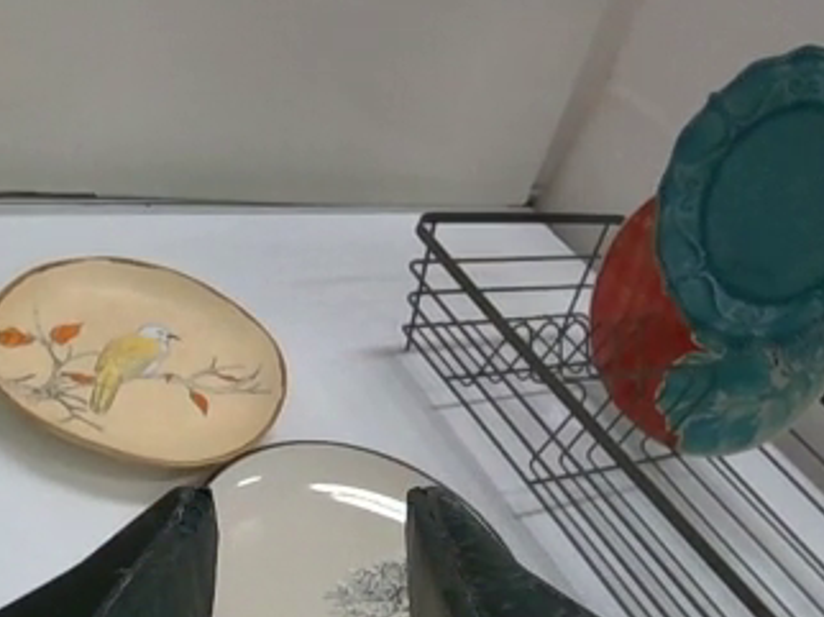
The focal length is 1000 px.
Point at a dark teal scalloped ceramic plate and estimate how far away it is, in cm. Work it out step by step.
Pixel: (784, 200)
Edge pixels: (788, 52), (788, 336)
Size in the image = 336 - 52 = 284 px
Real size ≈ 18.6 cm
Depth = focal length · real size / size in the image = 1000 · 18.6 / 284 = 65.5 cm
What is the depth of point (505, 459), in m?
0.732
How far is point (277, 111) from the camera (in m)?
0.871
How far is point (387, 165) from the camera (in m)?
0.984
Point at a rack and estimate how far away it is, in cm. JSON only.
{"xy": [794, 551], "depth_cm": 77.5}
